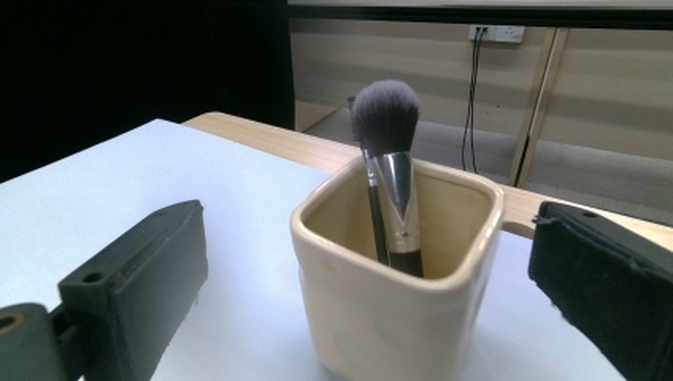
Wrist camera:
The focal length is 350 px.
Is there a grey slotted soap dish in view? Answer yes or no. No
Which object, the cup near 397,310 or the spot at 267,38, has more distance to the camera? The spot at 267,38
